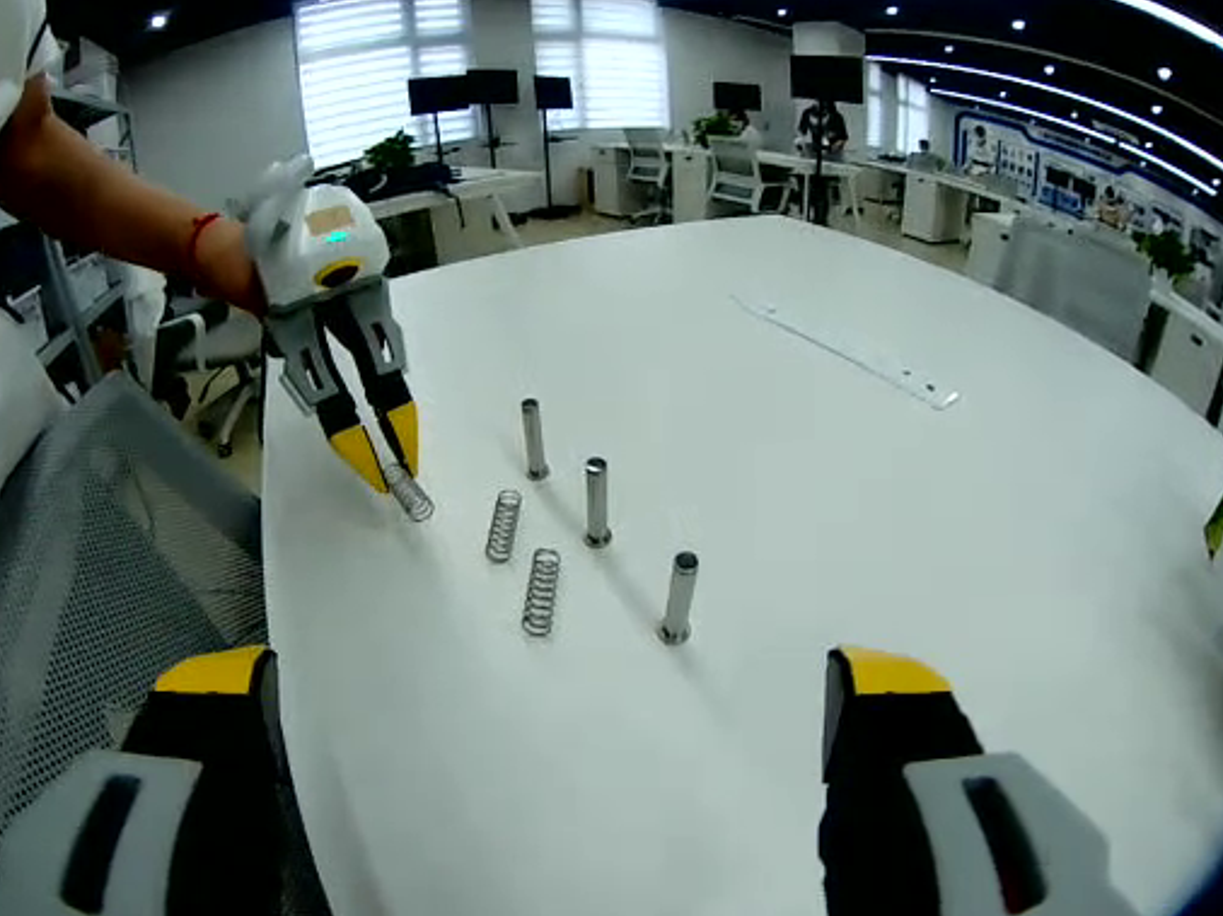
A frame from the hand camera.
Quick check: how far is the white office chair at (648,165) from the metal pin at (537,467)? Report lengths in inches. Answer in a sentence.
The distance from the white office chair at (648,165) to the metal pin at (537,467) is 179.5 inches.

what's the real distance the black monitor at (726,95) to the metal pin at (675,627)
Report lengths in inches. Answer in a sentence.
A straight line from the black monitor at (726,95) to the metal pin at (675,627) would be 254.3 inches long.

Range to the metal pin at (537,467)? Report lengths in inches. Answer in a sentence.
Relative to the camera, the metal pin at (537,467) sits at a depth of 14.3 inches.

